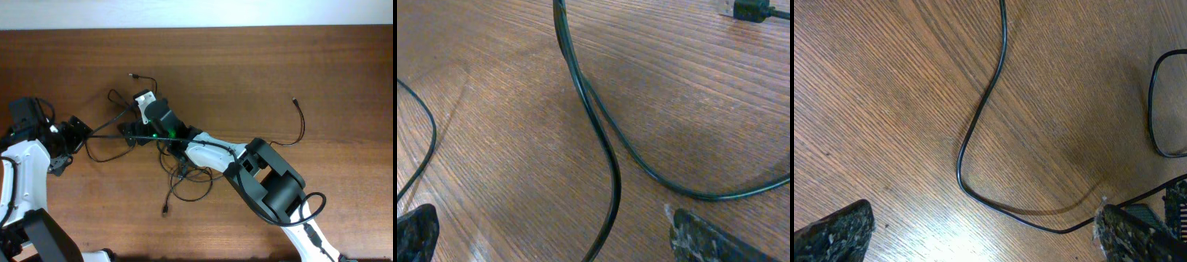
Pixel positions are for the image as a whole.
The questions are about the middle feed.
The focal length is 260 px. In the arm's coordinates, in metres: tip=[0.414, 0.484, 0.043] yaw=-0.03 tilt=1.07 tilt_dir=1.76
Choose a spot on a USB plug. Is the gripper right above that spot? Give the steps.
USB plug: at (744, 6)
Spot straight below the gripper: (590, 241)
Offset right in the picture ≈ 0.113 m
Offset up in the picture ≈ 0.129 m
Picture right, in the arm's axes = (cos(yaw), sin(yaw)) = (cos(-0.03), sin(-0.03)) = (1.000, -0.030)
Picture up, in the arm's axes = (-sin(yaw), cos(yaw)) = (0.030, 1.000)
Move = offset right × picture right + offset up × picture up = 0.113 × (1.000, -0.030) + 0.129 × (0.030, 1.000) = (0.117, 0.126) m
Target = tip + move = (0.414, 0.484) + (0.117, 0.126) = (0.531, 0.610) m
Length of the move = √(0.117² + 0.126²) = 0.172 m
Lined up (within 0.02 m)? 0.172 ≥ 0.02, so no
